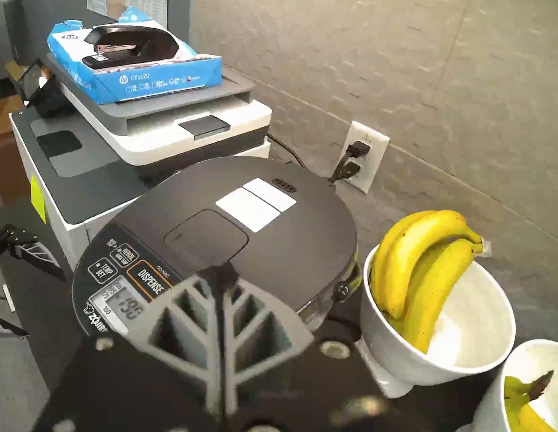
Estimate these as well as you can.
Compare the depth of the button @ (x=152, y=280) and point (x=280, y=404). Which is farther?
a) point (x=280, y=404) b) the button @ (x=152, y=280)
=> b)
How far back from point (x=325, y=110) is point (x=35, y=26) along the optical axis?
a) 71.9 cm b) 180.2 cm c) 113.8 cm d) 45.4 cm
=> c)
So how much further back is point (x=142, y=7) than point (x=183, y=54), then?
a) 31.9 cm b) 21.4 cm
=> a)
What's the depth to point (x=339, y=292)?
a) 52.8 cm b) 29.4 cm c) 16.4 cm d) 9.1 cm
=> b)
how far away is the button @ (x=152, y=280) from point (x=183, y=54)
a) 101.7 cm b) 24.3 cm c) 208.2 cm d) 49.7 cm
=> d)
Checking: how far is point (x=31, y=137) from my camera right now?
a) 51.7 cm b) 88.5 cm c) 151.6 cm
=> a)
